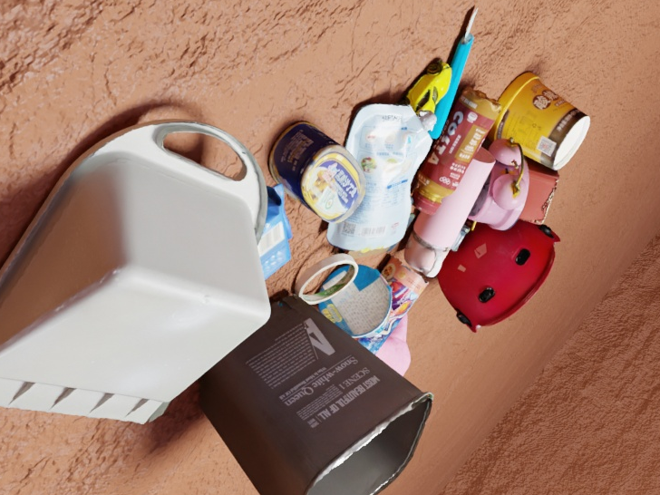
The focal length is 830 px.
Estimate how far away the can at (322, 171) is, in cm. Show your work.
Edges: (277, 137), (359, 205)
Actual span across the line of sight ≈ 11.2 cm
Apparent span = √((359 − 277)² + (205 − 137)²) = 107 px
Depth = focal length × actual span ÷ apparent span = 830 × 11.2 ÷ 107 = 86.9 cm
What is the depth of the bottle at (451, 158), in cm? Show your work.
Edges: (485, 94), (416, 208)
Actual span across the line of sight ≈ 17.9 cm
Apparent span = √((485 − 416)² + (208 − 94)²) = 133 px
Depth = focal length × actual span ÷ apparent span = 830 × 17.9 ÷ 133 = 111.7 cm
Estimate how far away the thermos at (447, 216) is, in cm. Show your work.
Edges: (481, 147), (419, 273)
Actual span across the line of sight ≈ 20.2 cm
Apparent span = √((481 − 419)² + (273 − 147)²) = 140 px
Depth = focal length × actual span ÷ apparent span = 830 × 20.2 ÷ 140 = 119.8 cm
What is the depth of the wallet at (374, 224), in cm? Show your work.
Edges: (329, 223), (410, 223)
Actual span across the line of sight ≈ 10.6 cm
Apparent span = 410 − 329 = 81 px
Depth = focal length × actual span ÷ apparent span = 830 × 10.6 ÷ 81 = 108.6 cm
